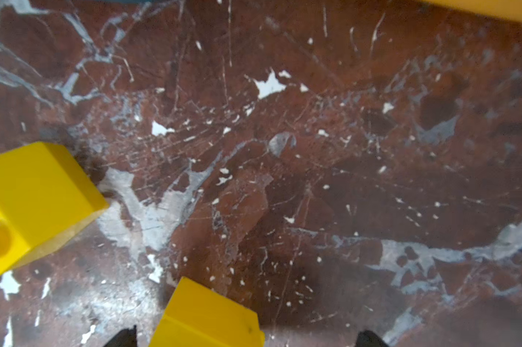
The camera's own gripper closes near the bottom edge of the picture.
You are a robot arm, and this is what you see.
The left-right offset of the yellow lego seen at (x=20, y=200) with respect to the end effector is 0.076 m to the left.
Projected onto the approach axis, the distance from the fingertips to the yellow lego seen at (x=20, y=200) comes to 0.012 m.
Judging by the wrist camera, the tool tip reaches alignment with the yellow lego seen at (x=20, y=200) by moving up.
